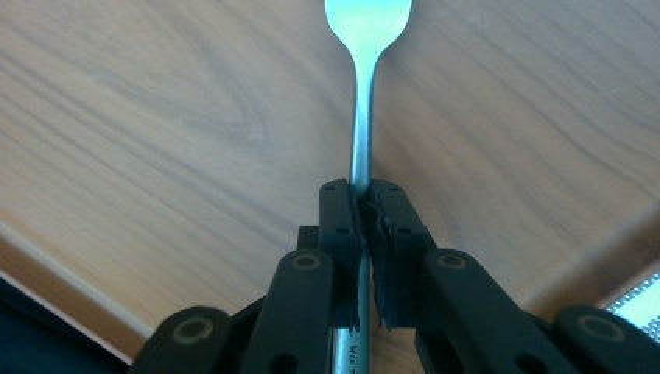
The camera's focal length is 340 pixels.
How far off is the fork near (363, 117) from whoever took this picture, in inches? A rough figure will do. Roughly 4 in
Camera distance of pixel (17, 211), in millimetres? Roughly 150 mm
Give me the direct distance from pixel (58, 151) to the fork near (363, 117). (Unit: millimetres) Roughly 130 mm
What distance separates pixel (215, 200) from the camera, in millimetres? Roughly 134 mm
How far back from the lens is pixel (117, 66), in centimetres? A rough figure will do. Roughly 12 cm
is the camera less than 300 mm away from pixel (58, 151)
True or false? True
